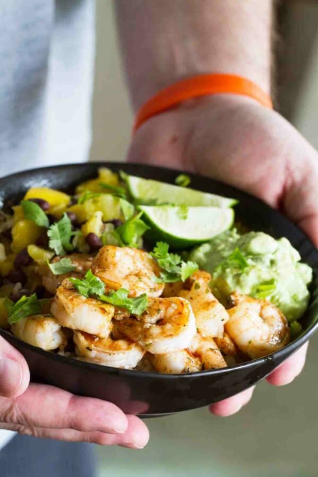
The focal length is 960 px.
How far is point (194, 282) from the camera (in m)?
0.432
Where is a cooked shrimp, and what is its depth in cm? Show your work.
Position in the image: (162, 326)
Edge pixels: (121, 332), (194, 319)
Size in pixels = √((194 − 121)² + (332 − 319)²) = 74 px
Real size ≈ 3.1 cm
Depth = focal length × real size ÷ size in pixels = 960 × 3.1 ÷ 74 = 40.2 cm
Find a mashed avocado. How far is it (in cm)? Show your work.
Position in the image: (257, 269)
Edge pixels: (197, 247), (308, 291)
Size in pixels = √((308 − 197)² + (291 − 247)²) = 119 px
Real size ≈ 5.6 cm
Depth = focal length × real size ÷ size in pixels = 960 × 5.6 ÷ 119 = 45.2 cm
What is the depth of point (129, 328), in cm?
40.7
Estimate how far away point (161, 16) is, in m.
0.612
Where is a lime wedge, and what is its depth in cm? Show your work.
Position in the image: (173, 193)
Edge pixels: (127, 186), (234, 204)
Size in pixels = √((234 − 127)² + (204 − 186)²) = 109 px
Real size ≈ 5.8 cm
Depth = focal length × real size ÷ size in pixels = 960 × 5.8 ÷ 109 = 51.1 cm
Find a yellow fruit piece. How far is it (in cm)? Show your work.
Position in the image: (96, 206)
Edge pixels: (68, 210), (120, 206)
Size in pixels = √((120 − 68)² + (210 − 206)²) = 52 px
Real size ≈ 2.6 cm
Depth = focal length × real size ÷ size in pixels = 960 × 2.6 ÷ 52 = 48.0 cm
